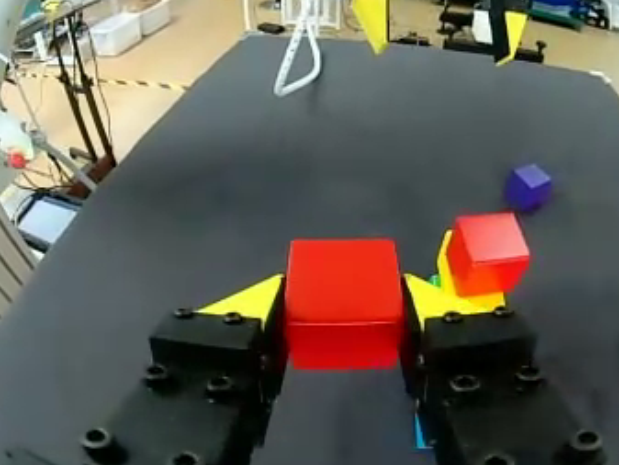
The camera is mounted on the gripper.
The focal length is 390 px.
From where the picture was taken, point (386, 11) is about 20.7 centimetres away.
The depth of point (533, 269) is 28.6 centimetres.
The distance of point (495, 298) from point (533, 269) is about 14.5 centimetres.
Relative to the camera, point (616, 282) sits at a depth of 26.2 centimetres.
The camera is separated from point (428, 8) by 302.2 centimetres.
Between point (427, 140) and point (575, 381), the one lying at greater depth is point (427, 140).
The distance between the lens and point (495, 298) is 17.6 centimetres.
